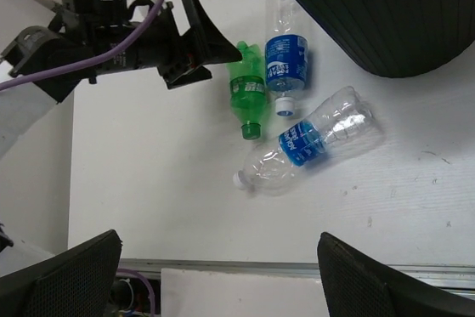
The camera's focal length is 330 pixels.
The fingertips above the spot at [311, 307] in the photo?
yes
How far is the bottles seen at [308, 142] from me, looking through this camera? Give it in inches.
~18.4 in
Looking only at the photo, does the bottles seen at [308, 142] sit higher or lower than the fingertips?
higher
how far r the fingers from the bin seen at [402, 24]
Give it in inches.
~11.7 in
